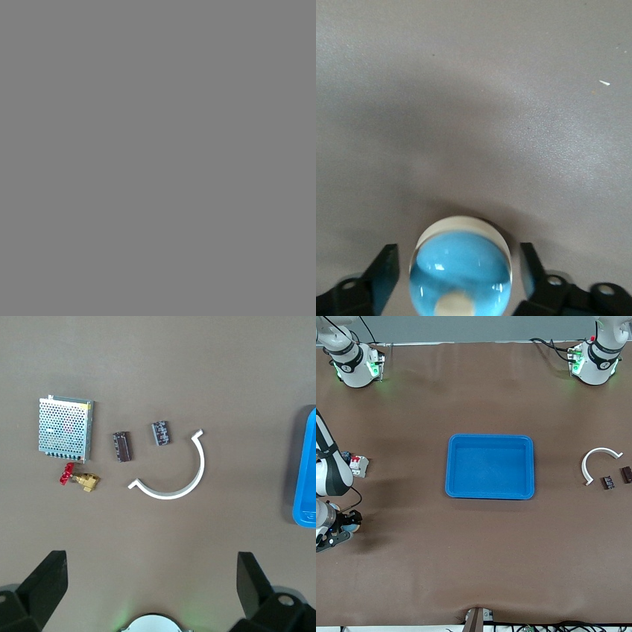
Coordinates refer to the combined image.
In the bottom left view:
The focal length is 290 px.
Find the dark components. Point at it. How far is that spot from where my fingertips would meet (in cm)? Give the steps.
Where the fingertips would meet: at (151, 567), depth ≈ 16.4 cm
Dark components: at (163, 433), depth ≈ 59.3 cm
Forward = object depth − fingertip depth = 59.3 − 16.4 = 42.9 cm
Right of the fingertips ≈ -0.3 cm
Down from the fingertips ≈ -11.4 cm
Distance = √(forward² + right² + down²) = √(42.9² + (-0.3)² + (-11.4)²) = 44.4 cm
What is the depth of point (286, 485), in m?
0.632
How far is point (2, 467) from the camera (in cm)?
65.1
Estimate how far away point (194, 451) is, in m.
0.624
